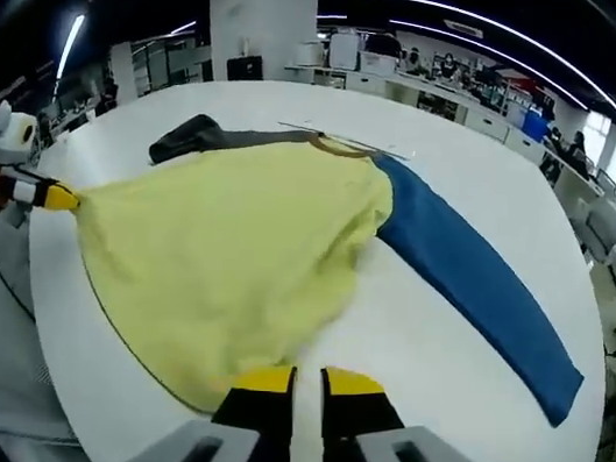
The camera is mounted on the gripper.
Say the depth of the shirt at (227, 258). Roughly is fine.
Roughly 8 in from the viewpoint.
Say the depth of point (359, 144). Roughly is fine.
Roughly 17 in from the viewpoint.
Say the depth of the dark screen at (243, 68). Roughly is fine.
Roughly 87 in from the viewpoint.
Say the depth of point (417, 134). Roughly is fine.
Roughly 21 in from the viewpoint.
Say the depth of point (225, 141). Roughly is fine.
Roughly 16 in from the viewpoint.
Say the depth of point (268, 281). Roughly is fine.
Roughly 8 in from the viewpoint.
